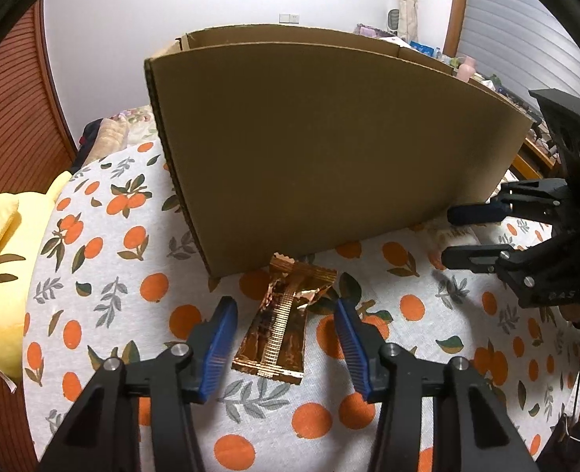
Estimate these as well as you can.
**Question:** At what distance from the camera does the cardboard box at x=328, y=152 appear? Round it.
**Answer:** roughly 9 cm

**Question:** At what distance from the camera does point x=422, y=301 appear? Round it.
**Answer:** roughly 14 cm

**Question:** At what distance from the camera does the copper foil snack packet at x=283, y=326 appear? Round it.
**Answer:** roughly 11 cm

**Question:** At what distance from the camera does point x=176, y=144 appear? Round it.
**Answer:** roughly 7 cm

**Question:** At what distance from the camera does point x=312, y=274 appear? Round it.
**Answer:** roughly 12 cm

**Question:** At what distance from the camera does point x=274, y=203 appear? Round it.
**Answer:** roughly 11 cm

